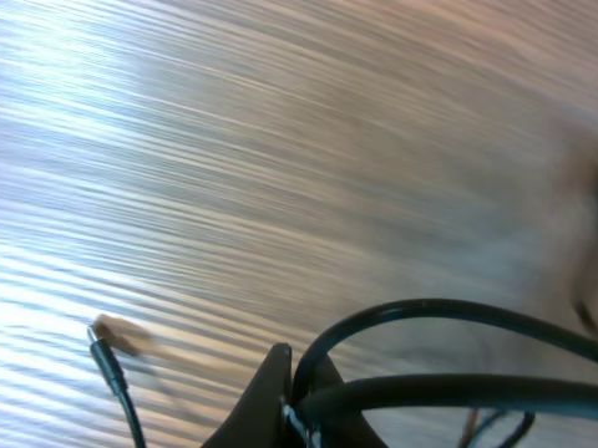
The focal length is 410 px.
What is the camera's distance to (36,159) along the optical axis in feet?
0.473

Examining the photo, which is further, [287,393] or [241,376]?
[241,376]

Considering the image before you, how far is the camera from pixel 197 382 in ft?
0.549

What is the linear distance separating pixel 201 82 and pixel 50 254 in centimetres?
8.5

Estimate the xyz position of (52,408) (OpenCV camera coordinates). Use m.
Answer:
(-0.100, 0.075, 0.164)

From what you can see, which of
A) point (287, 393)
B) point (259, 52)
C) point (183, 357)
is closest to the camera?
point (287, 393)

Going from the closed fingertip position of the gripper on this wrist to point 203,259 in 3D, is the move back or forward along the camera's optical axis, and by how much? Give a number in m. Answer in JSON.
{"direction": "forward", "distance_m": 0.062}

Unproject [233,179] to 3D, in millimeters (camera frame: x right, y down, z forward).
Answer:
(-24, -17, 152)

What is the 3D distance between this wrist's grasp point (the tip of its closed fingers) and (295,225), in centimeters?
7.1

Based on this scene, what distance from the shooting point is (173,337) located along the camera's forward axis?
0.162 meters

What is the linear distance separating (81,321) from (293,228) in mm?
90

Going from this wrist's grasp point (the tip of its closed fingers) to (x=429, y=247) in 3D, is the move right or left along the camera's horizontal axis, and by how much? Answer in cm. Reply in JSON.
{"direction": "right", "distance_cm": 5.3}

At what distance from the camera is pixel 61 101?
14.1cm

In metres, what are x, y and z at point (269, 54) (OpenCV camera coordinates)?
(-0.010, -0.061, 0.144)

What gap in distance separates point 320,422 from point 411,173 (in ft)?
0.380

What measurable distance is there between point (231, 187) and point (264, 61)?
0.154 ft

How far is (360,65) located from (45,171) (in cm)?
12.0

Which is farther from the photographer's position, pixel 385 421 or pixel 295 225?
pixel 385 421

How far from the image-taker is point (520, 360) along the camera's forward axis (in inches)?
7.01

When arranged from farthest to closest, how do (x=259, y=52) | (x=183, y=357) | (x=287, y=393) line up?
(x=183, y=357), (x=259, y=52), (x=287, y=393)

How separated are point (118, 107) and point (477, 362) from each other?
180mm

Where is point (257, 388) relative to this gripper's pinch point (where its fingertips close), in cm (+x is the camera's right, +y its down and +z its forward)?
(-0.8, -0.5, -2.4)

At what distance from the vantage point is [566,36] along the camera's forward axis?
0.152m

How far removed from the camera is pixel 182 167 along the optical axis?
5.87 inches

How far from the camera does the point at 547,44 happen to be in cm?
15.2

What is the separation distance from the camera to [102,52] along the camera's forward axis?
139 millimetres
